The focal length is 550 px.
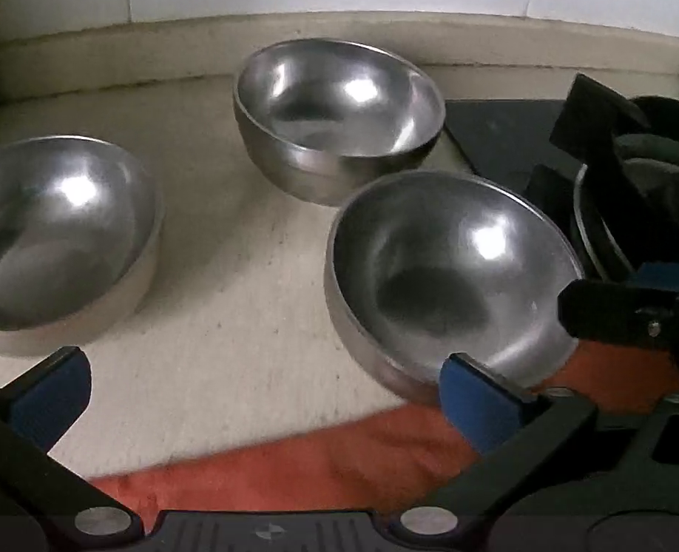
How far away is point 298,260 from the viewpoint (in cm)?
27.6

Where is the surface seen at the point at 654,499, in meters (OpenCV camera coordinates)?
(0.044, 0.031, 0.063)

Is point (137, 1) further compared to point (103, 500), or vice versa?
point (137, 1)

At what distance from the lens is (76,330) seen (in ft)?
0.632

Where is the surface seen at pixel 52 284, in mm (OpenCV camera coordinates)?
(-125, 6, 219)

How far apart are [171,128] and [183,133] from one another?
0.010 m

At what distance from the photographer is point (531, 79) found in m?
0.430

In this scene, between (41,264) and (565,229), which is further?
(565,229)

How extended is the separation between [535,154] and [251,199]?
0.196m

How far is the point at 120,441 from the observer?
20.5 centimetres

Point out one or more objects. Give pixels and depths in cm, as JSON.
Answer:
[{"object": "orange cloth", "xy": [308, 469], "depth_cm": 20.4}]

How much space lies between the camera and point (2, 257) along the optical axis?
0.705ft

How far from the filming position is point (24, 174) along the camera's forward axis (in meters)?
0.226

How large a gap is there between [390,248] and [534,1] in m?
0.305

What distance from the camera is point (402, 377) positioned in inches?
7.61

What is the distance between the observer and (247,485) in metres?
0.197

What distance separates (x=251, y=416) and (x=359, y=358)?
0.172 ft

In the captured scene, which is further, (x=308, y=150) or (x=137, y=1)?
(x=137, y=1)
